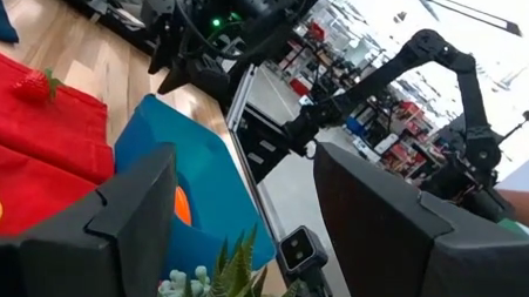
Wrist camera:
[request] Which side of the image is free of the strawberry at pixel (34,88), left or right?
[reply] right
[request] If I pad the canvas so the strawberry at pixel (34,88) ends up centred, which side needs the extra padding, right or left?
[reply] left
